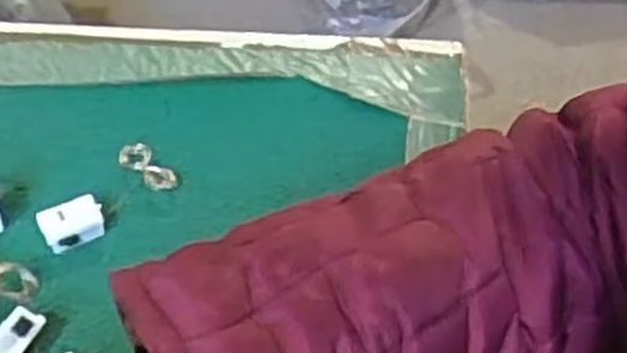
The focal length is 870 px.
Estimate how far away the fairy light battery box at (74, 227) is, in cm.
41.4
